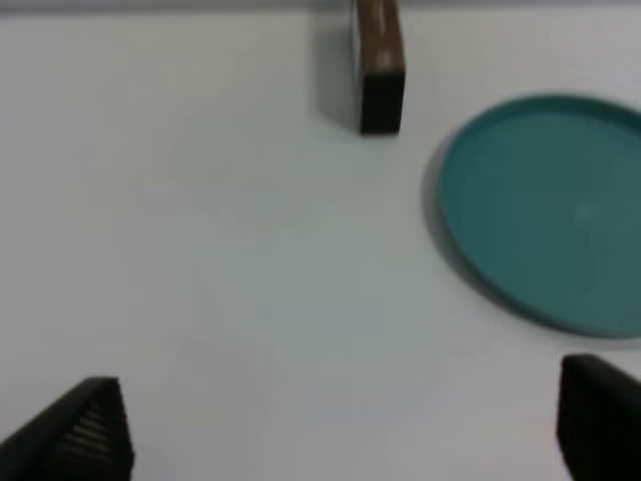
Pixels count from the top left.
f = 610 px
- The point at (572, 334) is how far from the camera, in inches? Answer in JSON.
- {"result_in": 14.0}
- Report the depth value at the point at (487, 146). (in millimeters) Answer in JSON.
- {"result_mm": 435}
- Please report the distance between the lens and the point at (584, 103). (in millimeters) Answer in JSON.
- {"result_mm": 457}
